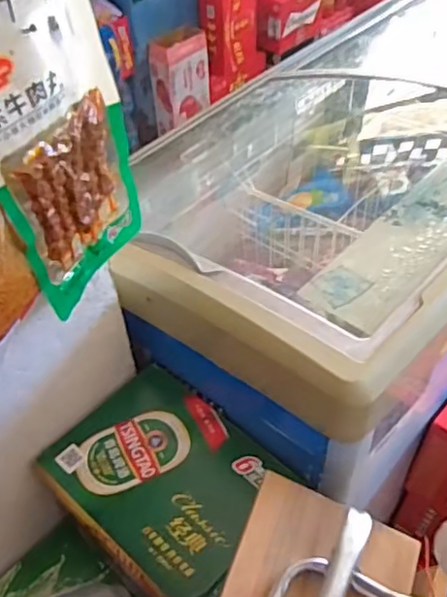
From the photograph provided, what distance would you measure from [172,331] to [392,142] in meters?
0.80

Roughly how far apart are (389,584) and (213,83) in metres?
2.43

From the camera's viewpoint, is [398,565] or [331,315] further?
[331,315]

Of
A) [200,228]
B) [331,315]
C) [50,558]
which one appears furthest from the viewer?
[200,228]

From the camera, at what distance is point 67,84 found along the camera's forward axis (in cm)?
55.1

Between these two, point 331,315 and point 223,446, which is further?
point 223,446

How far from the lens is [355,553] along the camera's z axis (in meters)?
0.42

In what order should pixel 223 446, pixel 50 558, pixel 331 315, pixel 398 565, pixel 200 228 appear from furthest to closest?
pixel 200 228 → pixel 50 558 → pixel 223 446 → pixel 331 315 → pixel 398 565

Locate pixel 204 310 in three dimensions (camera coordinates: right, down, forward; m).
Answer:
(-0.024, 0.017, 0.721)

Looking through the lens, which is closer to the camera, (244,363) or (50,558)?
(244,363)

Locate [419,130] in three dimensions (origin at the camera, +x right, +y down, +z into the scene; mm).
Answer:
(413, -349, 1345)

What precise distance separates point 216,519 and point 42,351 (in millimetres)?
291

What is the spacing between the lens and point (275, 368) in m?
0.68

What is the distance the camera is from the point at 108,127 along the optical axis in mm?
601

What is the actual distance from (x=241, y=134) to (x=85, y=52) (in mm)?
664

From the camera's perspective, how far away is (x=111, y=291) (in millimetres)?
736

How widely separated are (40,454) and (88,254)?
28.4 cm

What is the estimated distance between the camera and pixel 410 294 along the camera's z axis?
683 millimetres

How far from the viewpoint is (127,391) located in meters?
0.86

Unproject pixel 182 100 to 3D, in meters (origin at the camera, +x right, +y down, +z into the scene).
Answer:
(-0.176, -0.809, 2.614)

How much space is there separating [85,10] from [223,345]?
0.38 metres

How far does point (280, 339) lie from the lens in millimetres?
657

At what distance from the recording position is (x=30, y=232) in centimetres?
55.7
